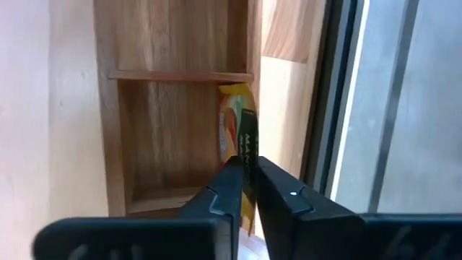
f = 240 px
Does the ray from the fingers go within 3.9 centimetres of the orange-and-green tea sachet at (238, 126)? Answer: Yes.
